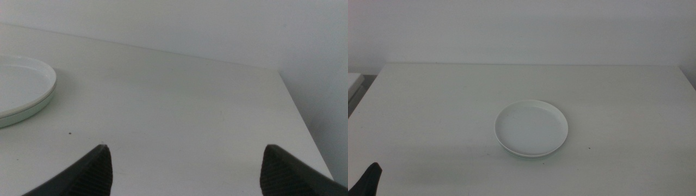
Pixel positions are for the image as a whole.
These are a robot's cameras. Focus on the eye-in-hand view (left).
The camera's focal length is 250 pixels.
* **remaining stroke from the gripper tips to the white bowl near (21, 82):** 0.299 m
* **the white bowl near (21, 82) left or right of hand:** left
